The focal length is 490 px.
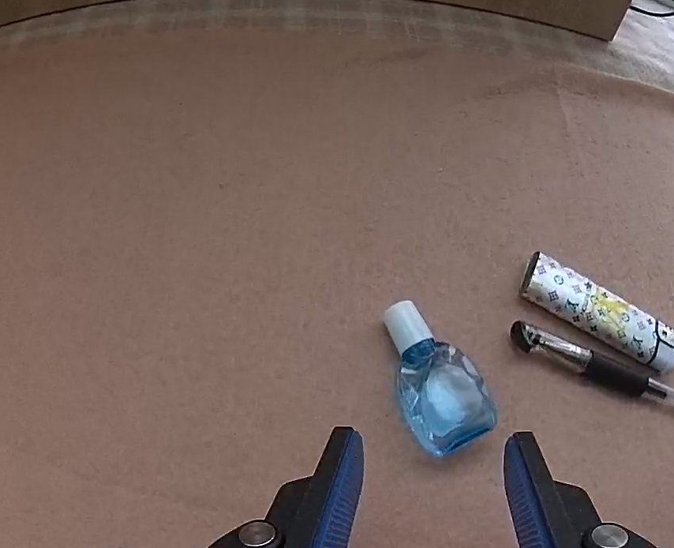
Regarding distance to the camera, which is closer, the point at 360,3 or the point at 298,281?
the point at 298,281

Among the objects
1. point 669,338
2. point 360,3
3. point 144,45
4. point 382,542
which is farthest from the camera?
point 360,3

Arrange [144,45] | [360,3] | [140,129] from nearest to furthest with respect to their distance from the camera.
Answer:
1. [140,129]
2. [144,45]
3. [360,3]

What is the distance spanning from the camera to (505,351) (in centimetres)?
18.1

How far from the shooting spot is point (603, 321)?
0.589 ft

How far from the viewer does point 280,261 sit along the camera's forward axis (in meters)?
0.19

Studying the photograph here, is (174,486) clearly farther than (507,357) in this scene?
No

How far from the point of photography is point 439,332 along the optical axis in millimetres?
182

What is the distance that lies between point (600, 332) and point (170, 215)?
0.19 meters

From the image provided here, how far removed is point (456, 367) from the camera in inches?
6.31

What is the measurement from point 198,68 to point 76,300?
0.14 metres

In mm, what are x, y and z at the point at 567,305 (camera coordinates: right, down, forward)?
(94, 12, 182)

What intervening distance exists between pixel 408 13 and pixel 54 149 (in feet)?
0.74

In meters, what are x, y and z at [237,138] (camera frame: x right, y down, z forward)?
(-0.048, -0.063, 0.218)

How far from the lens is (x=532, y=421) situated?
169 mm

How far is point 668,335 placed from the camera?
7.07 inches

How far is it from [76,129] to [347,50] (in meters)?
0.15

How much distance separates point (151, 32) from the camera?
25.3 centimetres

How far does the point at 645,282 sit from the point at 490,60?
0.16 metres

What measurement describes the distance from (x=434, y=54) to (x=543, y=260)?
5.66 inches

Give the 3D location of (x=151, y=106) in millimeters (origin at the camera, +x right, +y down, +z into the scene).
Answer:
(-96, -84, 224)

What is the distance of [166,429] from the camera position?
0.16 m

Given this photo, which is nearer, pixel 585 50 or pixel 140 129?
pixel 140 129
